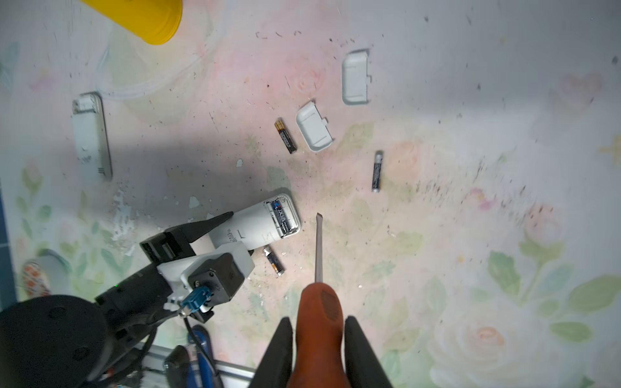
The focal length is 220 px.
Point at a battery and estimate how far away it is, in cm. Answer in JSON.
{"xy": [279, 124], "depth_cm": 28.9}
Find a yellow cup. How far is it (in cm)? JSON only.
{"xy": [152, 18], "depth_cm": 28.8}
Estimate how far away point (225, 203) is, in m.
0.330
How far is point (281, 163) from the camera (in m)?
0.302
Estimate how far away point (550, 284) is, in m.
0.243
